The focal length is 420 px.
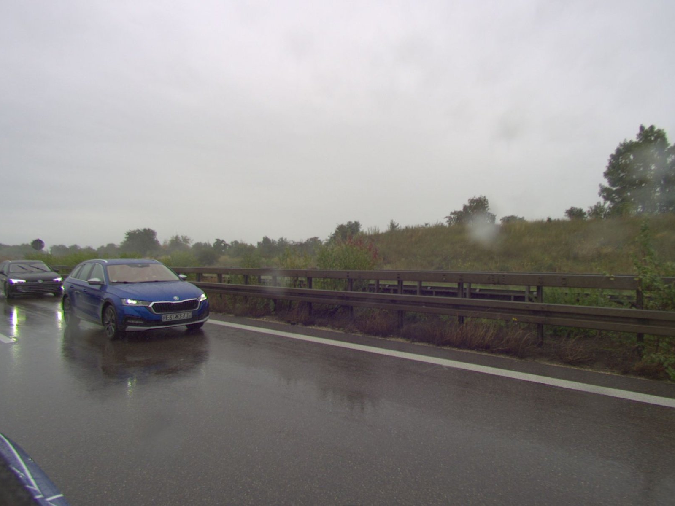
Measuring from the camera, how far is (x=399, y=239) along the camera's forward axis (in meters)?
45.3

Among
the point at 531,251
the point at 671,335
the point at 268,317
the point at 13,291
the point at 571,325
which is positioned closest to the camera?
the point at 671,335

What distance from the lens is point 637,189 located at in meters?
41.0

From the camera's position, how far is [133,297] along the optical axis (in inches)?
312

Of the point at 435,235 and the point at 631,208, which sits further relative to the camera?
the point at 435,235

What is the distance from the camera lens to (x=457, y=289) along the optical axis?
401 inches

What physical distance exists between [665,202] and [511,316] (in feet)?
144

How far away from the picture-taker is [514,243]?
35.0 metres

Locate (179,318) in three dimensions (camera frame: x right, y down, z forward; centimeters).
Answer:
(-301, 122, 817)

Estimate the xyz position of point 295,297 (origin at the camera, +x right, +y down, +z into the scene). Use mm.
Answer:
(-968, 1011, 9836)

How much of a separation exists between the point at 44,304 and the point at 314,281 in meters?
10.5

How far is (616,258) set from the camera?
89.1 feet

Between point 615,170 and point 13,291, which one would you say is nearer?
point 13,291

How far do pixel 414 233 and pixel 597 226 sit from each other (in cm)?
1738

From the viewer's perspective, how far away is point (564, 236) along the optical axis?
108 feet

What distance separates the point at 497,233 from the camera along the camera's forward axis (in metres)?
38.0

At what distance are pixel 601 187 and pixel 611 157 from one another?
326cm

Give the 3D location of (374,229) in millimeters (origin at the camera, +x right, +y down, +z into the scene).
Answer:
(4325, -2698, 48883)

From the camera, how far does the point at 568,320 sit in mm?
5820

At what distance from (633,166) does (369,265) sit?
44.3m

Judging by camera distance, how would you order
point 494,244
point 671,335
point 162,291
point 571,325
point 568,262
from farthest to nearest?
1. point 494,244
2. point 568,262
3. point 162,291
4. point 571,325
5. point 671,335

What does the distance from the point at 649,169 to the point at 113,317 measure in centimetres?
4916
